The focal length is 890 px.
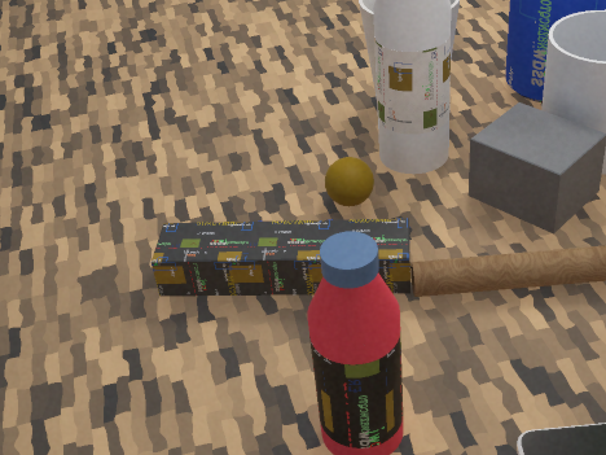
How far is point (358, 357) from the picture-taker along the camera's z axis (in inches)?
18.55

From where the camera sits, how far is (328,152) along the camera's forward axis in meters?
0.786

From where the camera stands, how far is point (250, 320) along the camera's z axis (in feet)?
2.071

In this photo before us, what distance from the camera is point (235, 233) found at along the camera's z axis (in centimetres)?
65.3

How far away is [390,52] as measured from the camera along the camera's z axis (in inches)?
26.98

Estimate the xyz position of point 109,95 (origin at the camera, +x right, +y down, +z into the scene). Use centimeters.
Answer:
(-19.5, -13.3, 90.0)

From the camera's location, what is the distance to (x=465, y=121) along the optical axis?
80.5cm

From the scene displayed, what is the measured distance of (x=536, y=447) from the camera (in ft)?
1.696

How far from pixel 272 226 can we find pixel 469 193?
170 mm

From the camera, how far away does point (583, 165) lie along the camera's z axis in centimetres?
66.2

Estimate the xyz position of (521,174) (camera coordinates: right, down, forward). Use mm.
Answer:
(164, -40, 665)

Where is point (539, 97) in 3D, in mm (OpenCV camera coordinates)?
(216, -118, 809)

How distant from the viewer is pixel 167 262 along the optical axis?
2.088 ft
